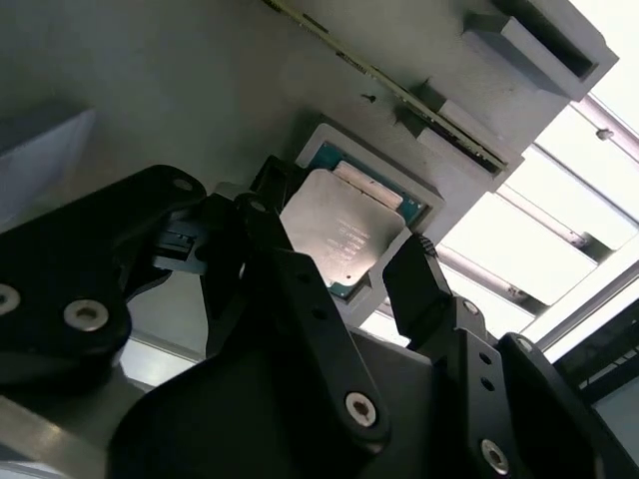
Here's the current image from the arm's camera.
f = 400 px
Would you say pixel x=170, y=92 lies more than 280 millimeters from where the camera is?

no

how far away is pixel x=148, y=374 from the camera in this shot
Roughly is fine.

22 centimeters

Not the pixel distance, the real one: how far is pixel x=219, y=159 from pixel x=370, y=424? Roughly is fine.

11 centimeters

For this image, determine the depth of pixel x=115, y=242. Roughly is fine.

8 centimeters

